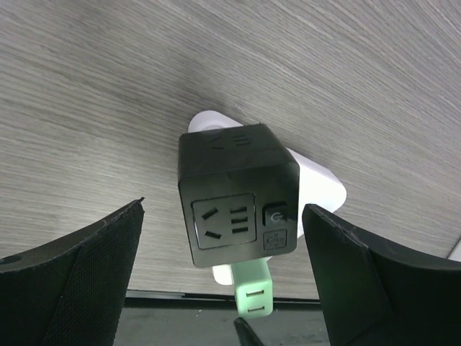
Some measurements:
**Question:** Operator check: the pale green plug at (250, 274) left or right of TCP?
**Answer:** Right.

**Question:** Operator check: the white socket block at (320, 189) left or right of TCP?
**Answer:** Right.

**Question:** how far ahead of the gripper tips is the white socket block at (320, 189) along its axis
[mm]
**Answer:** 50 mm.

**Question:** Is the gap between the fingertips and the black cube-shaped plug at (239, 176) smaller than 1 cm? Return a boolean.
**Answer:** False

